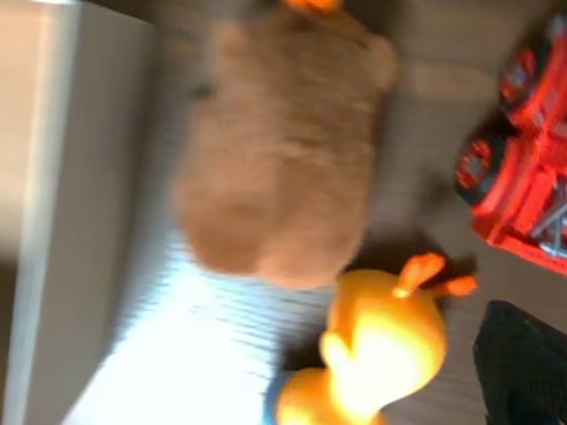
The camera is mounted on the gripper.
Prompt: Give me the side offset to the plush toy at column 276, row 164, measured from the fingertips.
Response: 2.1 centimetres to the right.

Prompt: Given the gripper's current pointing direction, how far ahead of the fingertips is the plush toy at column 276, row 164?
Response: 8.5 centimetres.

